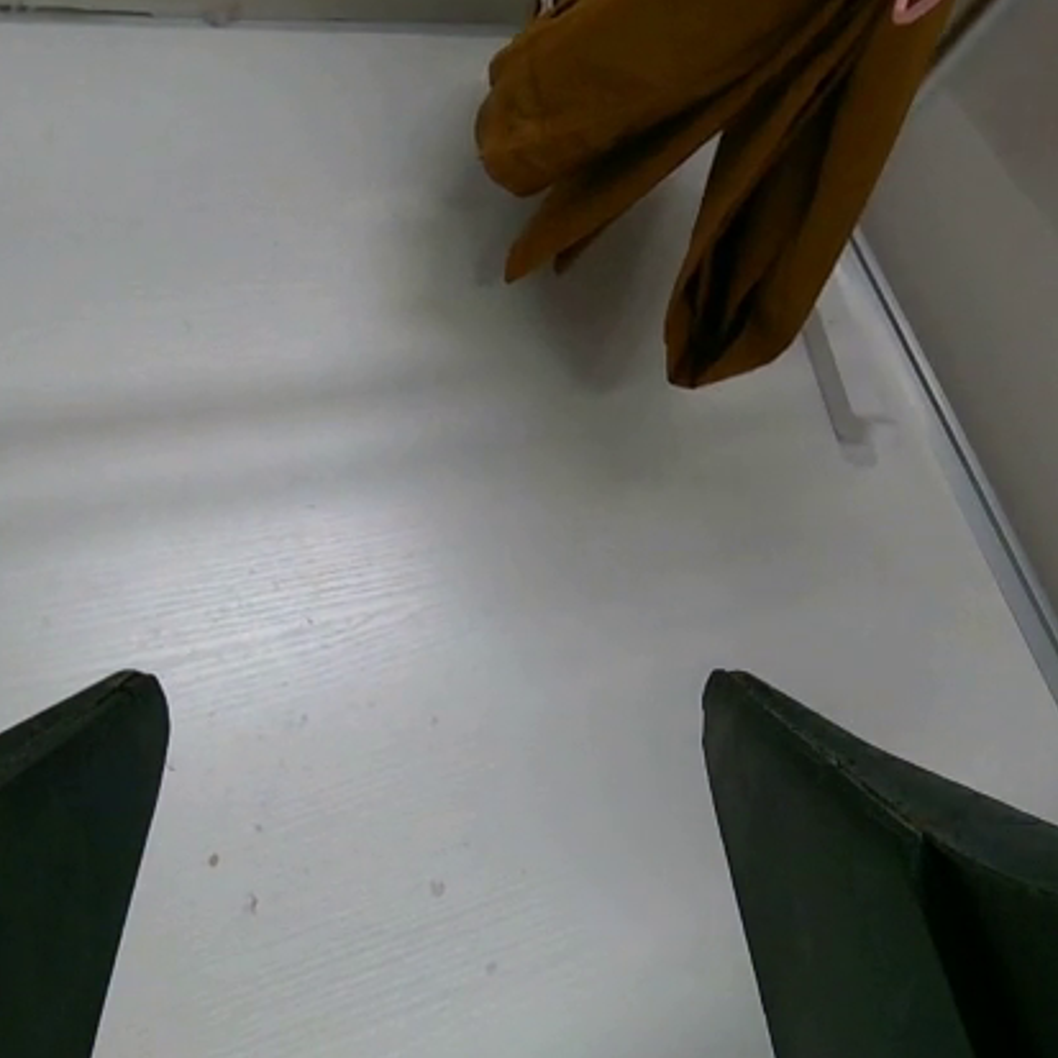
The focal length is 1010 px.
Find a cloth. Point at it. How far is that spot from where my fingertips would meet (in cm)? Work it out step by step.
Where the fingertips would meet: pixel (431, 690), depth ≈ 14.9 cm
Cloth: pixel (774, 52), depth ≈ 43.2 cm
Ahead = object depth − fingertip depth = 43.2 − 14.9 = 28.3 cm
Right of the fingertips ≈ 13.8 cm
Down from the fingertips ≈ -24.6 cm
Total distance = √(ahead² + right² + down²) = √(28.3² + 13.8² + (-24.6)²) = 40.0 cm
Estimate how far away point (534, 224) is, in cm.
59.2
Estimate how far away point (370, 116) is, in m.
0.648
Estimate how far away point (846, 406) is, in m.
0.696
